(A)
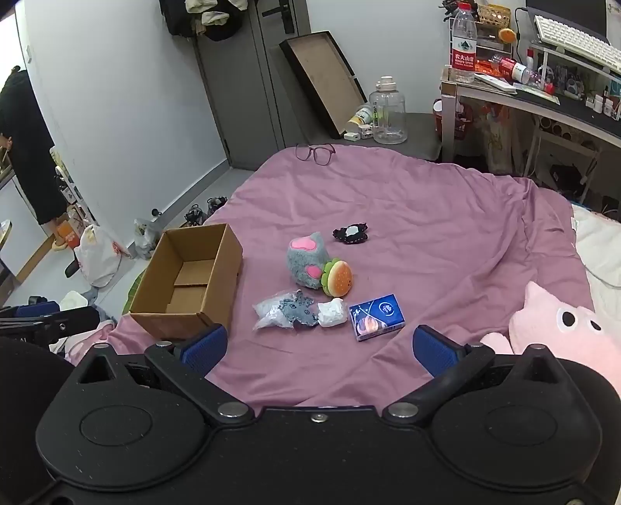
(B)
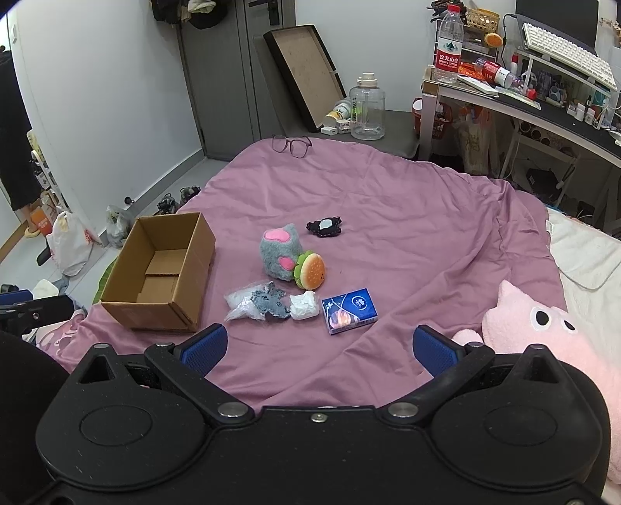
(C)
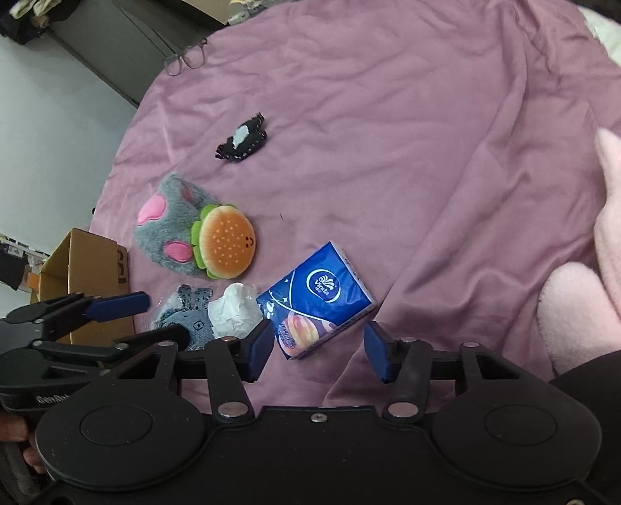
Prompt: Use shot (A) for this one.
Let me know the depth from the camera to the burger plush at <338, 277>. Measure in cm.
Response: 45.0 cm

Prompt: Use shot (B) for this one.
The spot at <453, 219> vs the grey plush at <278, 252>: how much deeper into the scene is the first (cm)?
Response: 10.9 cm

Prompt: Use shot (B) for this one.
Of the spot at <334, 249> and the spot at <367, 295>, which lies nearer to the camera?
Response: the spot at <367, 295>

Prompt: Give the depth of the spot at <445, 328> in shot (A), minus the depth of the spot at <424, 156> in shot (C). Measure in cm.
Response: 17.5 cm

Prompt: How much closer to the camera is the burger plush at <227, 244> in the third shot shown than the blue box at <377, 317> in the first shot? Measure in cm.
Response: 18.2 cm

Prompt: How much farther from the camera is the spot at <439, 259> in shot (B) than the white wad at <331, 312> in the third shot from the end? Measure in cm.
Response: 7.1 cm

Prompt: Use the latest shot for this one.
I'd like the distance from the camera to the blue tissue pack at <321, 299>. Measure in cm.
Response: 18.1 cm

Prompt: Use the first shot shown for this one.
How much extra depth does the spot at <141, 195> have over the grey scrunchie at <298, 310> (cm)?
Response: 92.3 cm

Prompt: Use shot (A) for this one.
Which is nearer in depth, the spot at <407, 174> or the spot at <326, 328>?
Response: the spot at <326, 328>

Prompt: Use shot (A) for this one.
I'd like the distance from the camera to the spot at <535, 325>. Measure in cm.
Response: 31.2 cm

